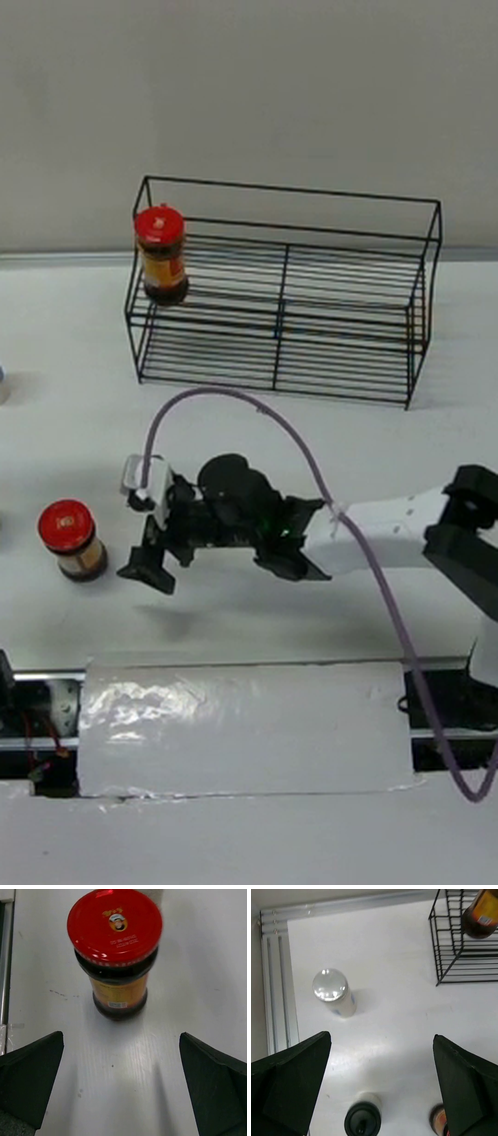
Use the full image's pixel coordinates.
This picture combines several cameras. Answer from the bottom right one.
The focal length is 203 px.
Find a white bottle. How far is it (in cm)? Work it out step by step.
Pixel: (363, 1115)
Endpoints: (347, 1114), (381, 1114)
Span in pixels = 381 - 347 = 34 px
Actual span ≈ 5.8 cm
Depth = focal length · actual span / span in pixels = 203 · 5.8 / 34 = 34.6 cm
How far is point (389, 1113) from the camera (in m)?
0.44
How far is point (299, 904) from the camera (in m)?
0.56
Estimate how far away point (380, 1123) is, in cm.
33.5
